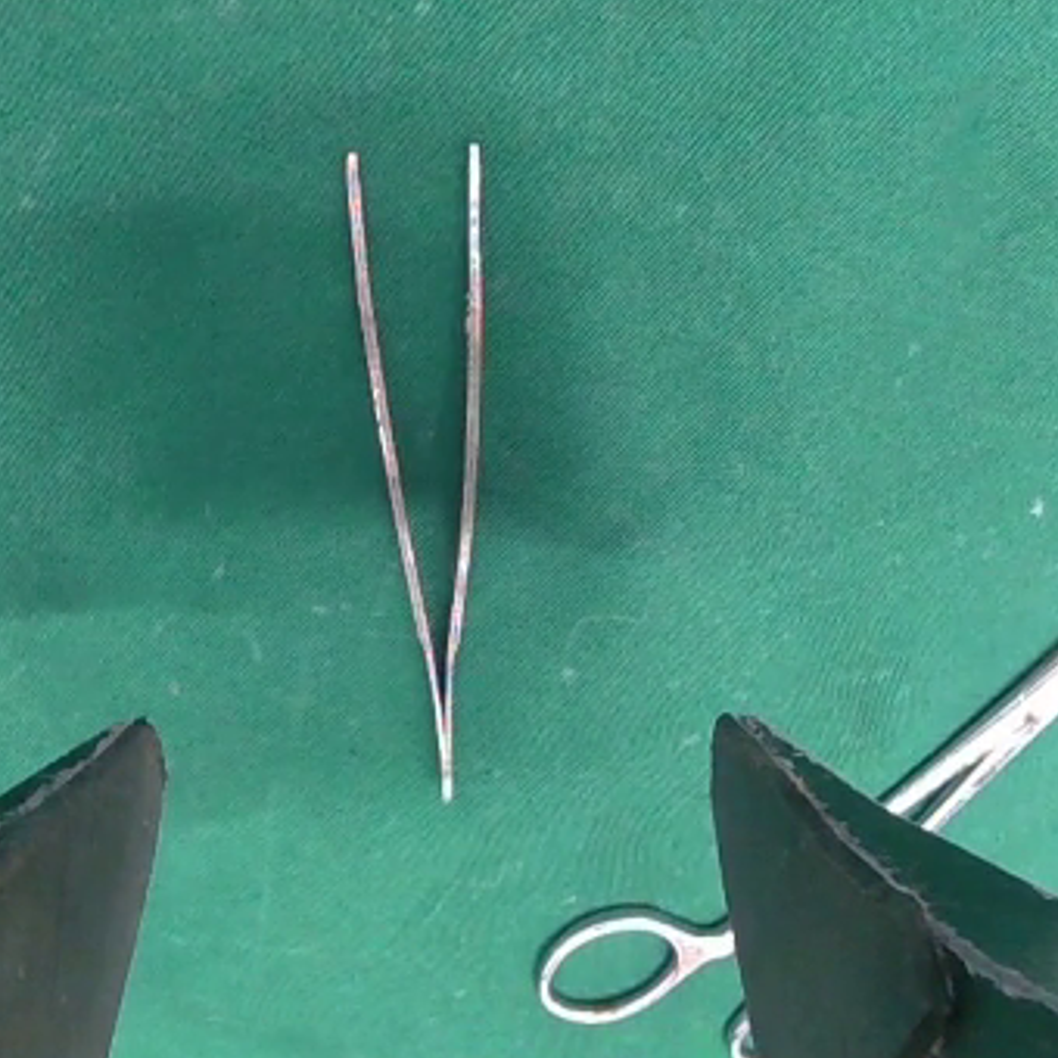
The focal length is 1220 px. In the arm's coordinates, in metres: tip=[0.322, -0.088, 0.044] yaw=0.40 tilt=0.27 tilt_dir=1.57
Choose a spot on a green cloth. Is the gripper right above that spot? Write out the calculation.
Green cloth: pixel (987, 154)
Going straight down, the gripper lands at: (423, 598)
Gap right in the image ≈ 0.070 m
Gap up in the image ≈ 0.062 m
Image right, in the arm's axes = (cos(yaw), sin(yaw)) = (cos(0.40), sin(0.40)) = (0.921, 0.389)
Image up, in the arm's axes = (-sin(yaw), cos(yaw)) = (-0.389, 0.921)
Move = gap right · image right + gap up · image up = 0.070 · (0.921, 0.389) + 0.062 · (-0.389, 0.921) = (0.040, 0.084) m
Target = tip + move = (0.322, -0.088) + (0.040, 0.084) = (0.362, -0.004) m
Distance to move = √(0.040² + 0.084²) = 0.093 m
Lined up (within 0.02 m)? 0.093 ≥ 0.02, so no
